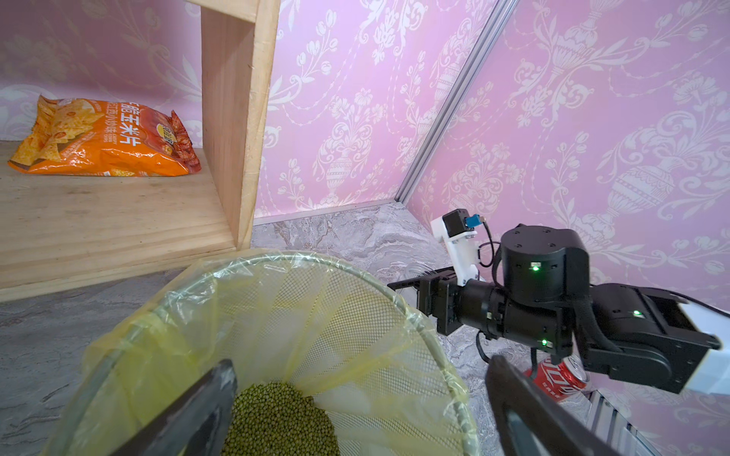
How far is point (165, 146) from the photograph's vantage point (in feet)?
1.020

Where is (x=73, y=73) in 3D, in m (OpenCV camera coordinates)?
(-0.368, -0.180, 0.325)

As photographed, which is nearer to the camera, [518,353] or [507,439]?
[507,439]

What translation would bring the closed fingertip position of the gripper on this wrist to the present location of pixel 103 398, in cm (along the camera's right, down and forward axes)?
(-13.3, 3.4, 3.6)

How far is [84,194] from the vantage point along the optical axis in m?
0.264

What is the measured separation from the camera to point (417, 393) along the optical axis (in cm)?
21.7

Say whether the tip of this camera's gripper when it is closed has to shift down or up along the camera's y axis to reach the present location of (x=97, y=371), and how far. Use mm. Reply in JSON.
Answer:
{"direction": "down", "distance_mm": 21}

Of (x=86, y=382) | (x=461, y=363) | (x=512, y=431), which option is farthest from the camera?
(x=461, y=363)

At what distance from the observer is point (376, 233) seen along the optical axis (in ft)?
2.483

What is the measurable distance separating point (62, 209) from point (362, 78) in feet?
1.705

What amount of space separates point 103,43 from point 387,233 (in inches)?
25.79

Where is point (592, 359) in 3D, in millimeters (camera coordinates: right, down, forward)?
(207, 114, 229)

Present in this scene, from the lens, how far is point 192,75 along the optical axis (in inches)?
15.51

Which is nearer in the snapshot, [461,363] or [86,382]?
[86,382]

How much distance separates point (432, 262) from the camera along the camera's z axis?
0.755m

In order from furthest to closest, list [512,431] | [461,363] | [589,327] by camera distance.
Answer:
[461,363]
[589,327]
[512,431]

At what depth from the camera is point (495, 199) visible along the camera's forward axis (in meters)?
0.744

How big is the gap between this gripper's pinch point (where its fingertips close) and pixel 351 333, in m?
0.194

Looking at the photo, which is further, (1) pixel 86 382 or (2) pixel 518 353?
(2) pixel 518 353

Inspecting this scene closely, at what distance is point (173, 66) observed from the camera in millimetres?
375

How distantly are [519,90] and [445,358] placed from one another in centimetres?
70.2

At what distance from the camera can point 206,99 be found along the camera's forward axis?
0.327 m

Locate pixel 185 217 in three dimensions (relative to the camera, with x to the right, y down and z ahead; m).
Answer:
(-0.199, -0.006, 0.288)

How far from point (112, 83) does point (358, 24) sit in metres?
0.402

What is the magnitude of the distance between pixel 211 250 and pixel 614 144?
771 millimetres

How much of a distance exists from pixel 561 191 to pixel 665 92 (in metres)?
0.230

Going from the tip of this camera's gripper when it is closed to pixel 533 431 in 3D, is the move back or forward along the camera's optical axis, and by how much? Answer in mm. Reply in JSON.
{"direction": "back", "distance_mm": 24}
